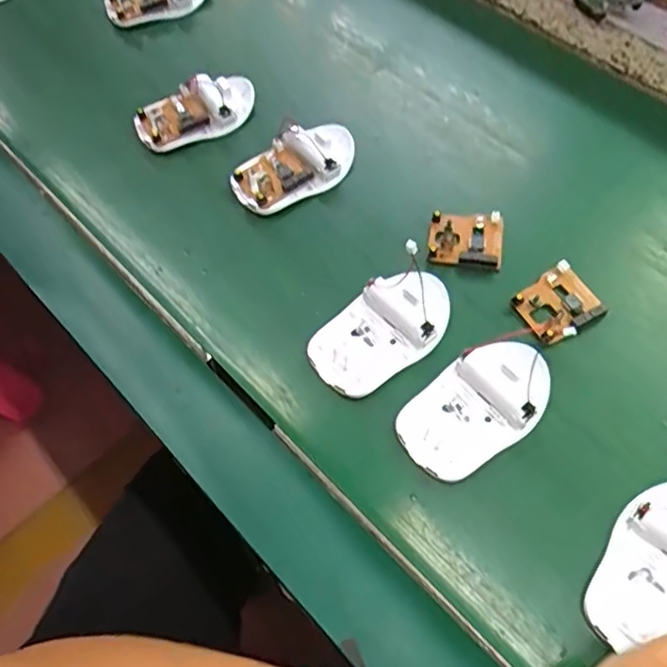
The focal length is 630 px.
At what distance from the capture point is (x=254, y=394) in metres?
0.390

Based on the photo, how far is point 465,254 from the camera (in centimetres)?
42.7

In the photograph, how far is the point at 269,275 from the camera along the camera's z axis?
0.484 metres

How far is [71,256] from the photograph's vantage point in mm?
448

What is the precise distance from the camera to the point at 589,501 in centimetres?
36.7

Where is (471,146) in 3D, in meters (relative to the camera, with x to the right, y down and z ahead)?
(0.110, -0.148, 0.497)

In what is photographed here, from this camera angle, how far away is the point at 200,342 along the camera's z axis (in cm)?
41.2

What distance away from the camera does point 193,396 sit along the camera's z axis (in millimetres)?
389

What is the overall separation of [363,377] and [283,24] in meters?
0.610

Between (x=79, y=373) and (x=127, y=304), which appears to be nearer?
(x=127, y=304)

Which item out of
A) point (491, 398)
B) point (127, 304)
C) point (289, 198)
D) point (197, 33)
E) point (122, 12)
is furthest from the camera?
point (197, 33)

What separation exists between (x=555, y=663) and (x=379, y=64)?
1.537ft

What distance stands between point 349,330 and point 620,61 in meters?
0.347

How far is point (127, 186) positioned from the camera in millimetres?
505

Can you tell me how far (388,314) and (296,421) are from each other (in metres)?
0.091

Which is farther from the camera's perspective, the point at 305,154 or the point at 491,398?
the point at 305,154

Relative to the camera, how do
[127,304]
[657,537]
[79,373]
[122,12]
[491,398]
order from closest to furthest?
[657,537] < [491,398] < [127,304] < [122,12] < [79,373]

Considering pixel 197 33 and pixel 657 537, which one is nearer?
pixel 657 537

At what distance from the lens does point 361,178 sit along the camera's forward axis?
0.484 m

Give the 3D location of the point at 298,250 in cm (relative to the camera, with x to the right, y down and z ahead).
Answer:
(-2.7, -6.4, 48.2)

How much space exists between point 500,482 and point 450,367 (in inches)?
2.99

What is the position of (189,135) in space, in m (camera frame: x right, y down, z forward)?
(-0.115, -0.159, 0.501)
